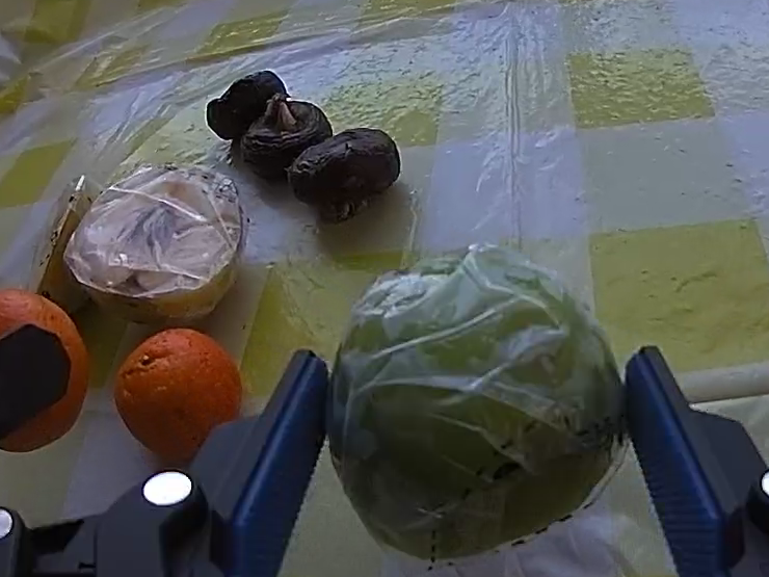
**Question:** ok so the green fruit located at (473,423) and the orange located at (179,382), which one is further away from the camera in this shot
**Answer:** orange

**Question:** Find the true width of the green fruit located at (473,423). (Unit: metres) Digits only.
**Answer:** 0.053

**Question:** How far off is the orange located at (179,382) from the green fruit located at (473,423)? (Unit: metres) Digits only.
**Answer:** 0.102

